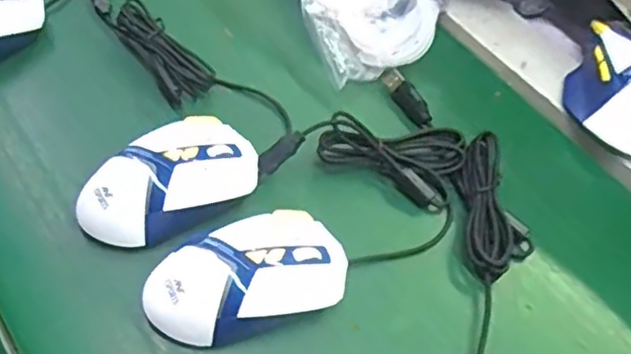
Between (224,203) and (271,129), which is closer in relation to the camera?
(224,203)

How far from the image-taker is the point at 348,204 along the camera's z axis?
1.450 ft

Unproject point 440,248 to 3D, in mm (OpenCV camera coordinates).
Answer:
(81, 48, 432)

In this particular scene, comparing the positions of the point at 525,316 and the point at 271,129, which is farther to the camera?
the point at 271,129

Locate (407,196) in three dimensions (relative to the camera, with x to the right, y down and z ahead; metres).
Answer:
(0.061, 0.014, 0.447)

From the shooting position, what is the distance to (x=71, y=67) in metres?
0.471

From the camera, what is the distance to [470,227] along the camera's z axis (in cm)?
43.1

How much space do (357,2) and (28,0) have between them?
0.884 feet

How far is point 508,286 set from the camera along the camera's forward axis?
41.4 centimetres

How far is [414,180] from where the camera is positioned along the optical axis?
44.1 cm

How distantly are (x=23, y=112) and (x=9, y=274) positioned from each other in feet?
0.429

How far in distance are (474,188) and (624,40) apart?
17.2 centimetres

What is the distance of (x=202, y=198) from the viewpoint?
395mm

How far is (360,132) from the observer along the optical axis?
0.442 meters

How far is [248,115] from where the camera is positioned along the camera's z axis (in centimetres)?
47.7

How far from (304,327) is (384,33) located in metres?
0.252

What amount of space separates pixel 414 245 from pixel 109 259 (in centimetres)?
20.2

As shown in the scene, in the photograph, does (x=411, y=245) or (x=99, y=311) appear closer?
(x=99, y=311)

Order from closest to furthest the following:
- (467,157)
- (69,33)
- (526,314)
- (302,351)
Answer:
(302,351) < (526,314) < (467,157) < (69,33)

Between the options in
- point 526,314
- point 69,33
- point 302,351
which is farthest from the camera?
point 69,33

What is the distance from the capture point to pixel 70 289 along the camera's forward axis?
37.8 cm

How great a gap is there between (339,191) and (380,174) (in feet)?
0.100

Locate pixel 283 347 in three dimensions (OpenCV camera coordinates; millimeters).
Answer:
(-19, 102, 368)
